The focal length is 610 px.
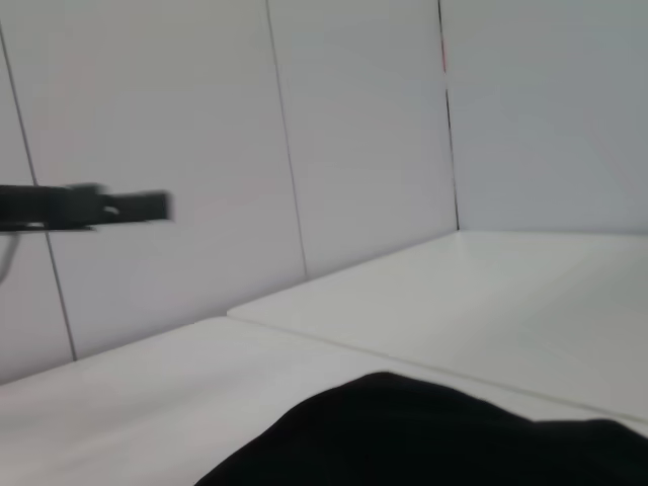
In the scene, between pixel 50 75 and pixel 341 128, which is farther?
pixel 341 128

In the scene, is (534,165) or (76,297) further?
(534,165)

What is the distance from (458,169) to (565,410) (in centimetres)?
79.7

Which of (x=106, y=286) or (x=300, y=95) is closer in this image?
(x=106, y=286)

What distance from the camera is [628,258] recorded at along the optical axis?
88.2cm

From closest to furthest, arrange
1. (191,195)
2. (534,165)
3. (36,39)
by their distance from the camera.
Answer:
(36,39), (191,195), (534,165)

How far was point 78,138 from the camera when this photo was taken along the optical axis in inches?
30.21

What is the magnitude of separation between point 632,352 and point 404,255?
581 millimetres

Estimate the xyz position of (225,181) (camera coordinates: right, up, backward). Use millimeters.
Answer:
(-155, 93, -907)

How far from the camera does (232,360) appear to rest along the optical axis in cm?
69.1

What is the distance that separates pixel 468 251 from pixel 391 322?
14.83 inches

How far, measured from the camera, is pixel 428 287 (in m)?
0.888

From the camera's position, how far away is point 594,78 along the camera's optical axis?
987mm

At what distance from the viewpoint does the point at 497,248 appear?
1.069 metres

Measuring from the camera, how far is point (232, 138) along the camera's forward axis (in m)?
0.906

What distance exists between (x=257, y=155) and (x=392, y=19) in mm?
375

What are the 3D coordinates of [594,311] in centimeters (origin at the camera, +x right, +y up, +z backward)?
(29.5, -7.5, -69.0)

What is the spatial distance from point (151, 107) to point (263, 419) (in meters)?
0.482

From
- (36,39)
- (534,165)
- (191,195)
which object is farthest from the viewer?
(534,165)

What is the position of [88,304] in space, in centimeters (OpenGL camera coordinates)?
(-31.1, -7.7, -79.7)

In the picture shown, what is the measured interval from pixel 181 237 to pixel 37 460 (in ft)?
1.337

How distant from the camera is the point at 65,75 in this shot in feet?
2.465

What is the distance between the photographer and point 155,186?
0.838 meters
